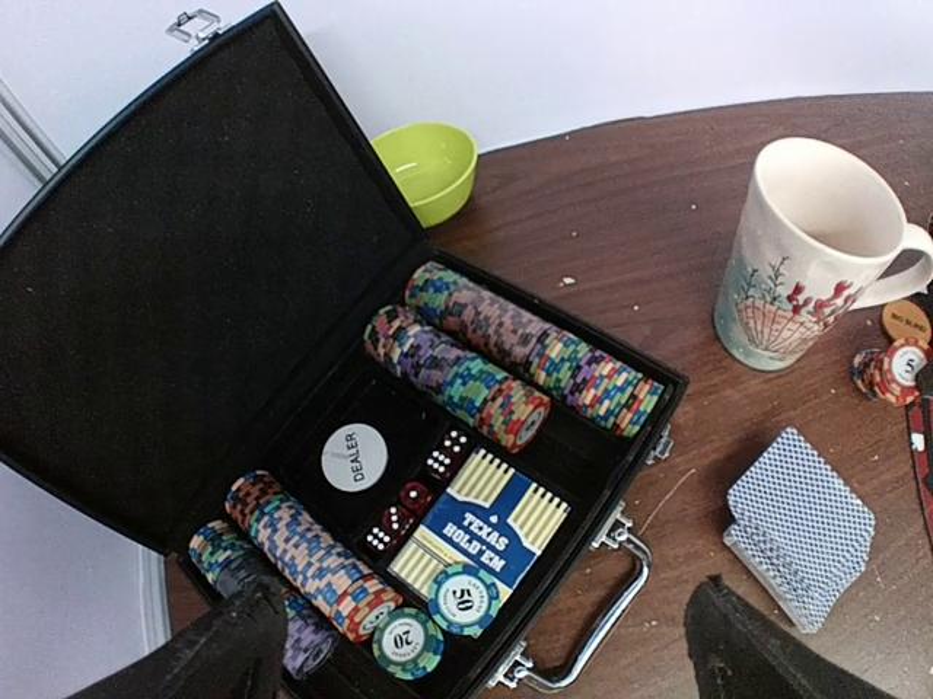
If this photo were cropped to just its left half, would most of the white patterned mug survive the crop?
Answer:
no
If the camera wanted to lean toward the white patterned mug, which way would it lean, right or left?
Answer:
right
